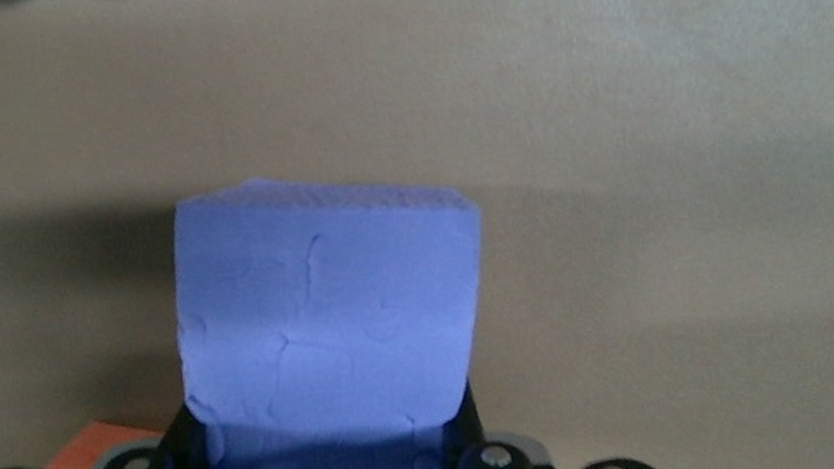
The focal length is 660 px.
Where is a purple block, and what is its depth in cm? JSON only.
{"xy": [326, 297], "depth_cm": 11.9}
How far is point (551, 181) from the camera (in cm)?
22.0
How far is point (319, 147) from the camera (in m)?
0.23
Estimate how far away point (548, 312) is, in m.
0.22
